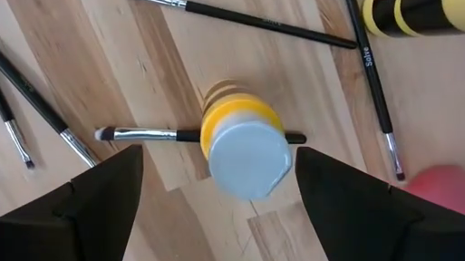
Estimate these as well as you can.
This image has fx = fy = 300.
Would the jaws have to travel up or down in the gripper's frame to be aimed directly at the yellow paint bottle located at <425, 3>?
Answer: Up.
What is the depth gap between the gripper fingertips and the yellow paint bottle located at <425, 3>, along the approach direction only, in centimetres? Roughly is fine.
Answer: 4 centimetres.
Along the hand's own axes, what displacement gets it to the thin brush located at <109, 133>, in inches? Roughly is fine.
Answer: 3 inches left, then 1 inch down, then 3 inches forward.
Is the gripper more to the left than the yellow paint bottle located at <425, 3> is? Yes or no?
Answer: Yes.
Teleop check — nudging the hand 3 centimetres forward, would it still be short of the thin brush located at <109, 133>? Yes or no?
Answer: Yes.
